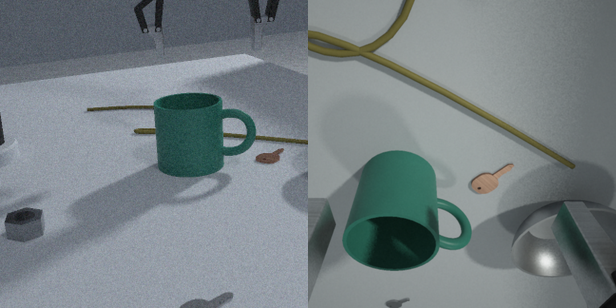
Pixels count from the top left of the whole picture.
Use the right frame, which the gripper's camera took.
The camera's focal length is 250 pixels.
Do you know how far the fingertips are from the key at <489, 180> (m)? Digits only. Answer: 0.145
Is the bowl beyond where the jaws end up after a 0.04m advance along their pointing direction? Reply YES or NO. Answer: YES
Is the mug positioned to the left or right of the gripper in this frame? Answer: left
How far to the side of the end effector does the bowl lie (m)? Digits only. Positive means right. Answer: 0.138
